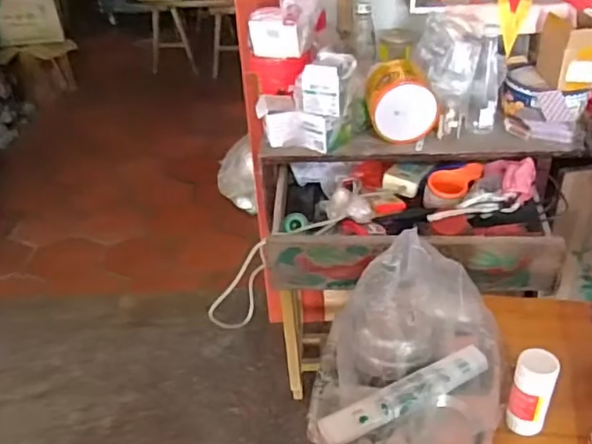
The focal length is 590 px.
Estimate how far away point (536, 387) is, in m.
0.765
